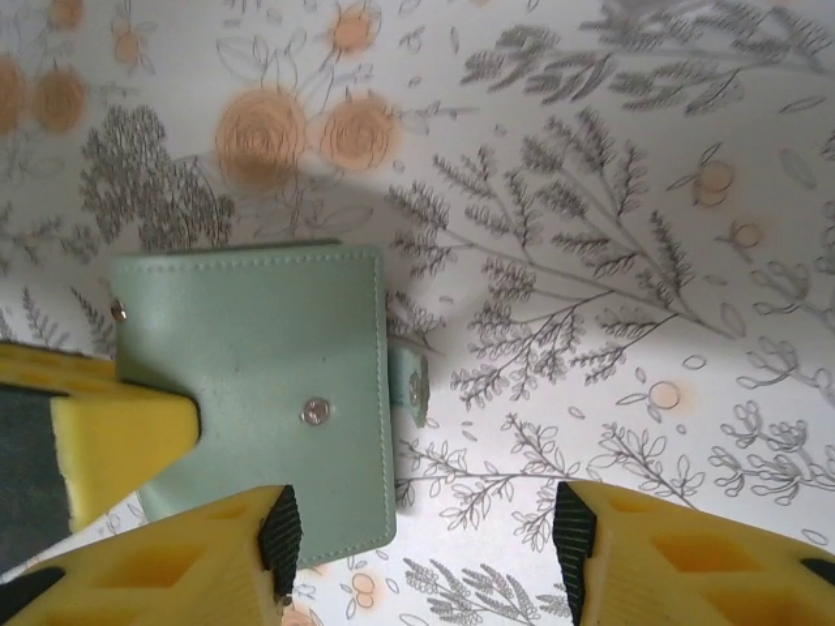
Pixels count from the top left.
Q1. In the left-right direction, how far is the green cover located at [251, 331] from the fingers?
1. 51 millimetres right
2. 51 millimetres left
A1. 2

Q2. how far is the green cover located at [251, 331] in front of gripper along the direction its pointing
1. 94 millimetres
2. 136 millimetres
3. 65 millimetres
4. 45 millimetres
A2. 3

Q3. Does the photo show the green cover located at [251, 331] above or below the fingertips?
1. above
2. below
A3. 1

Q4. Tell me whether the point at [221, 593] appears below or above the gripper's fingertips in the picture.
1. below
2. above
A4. 1

